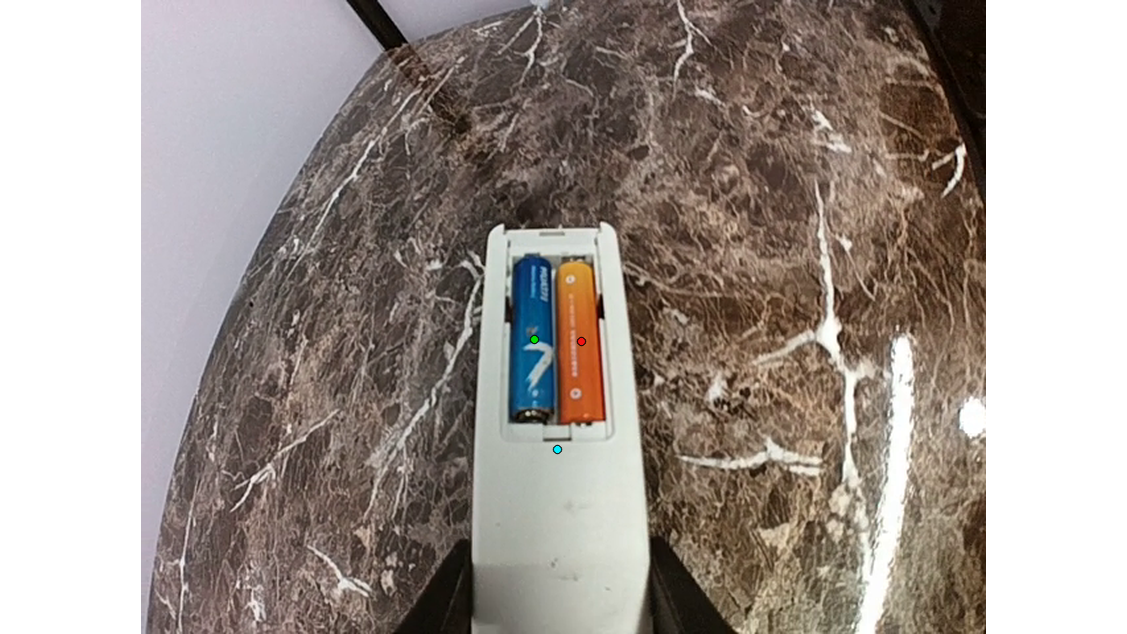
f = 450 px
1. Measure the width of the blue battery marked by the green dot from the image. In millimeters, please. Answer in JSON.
{"answer_mm": 11}
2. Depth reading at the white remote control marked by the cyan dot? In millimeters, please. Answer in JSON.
{"answer_mm": 90}
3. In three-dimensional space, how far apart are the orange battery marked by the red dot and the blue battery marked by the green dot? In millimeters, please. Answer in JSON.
{"answer_mm": 11}
